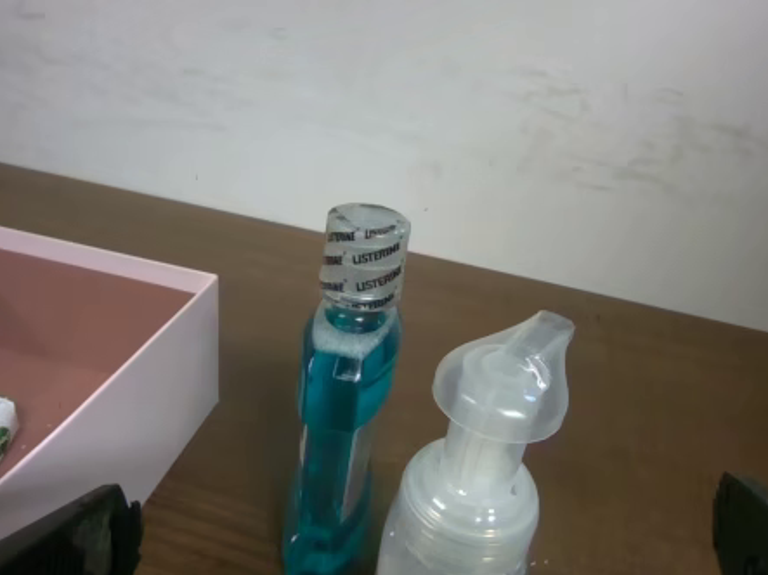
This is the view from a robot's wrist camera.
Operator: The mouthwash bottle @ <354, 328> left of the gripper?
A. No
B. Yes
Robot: B
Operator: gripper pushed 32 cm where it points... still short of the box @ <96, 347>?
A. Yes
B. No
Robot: B
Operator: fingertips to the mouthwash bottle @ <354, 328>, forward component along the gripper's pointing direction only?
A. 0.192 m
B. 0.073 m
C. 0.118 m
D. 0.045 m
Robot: C
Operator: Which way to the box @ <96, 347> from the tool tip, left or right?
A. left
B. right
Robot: A
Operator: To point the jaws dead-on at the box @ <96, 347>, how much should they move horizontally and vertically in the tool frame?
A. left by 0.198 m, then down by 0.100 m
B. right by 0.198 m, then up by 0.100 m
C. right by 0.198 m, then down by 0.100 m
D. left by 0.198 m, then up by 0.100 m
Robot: A
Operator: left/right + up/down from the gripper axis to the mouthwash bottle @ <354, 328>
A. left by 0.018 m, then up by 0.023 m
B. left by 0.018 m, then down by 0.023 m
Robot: B
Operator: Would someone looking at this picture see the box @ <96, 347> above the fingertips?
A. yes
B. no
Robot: A
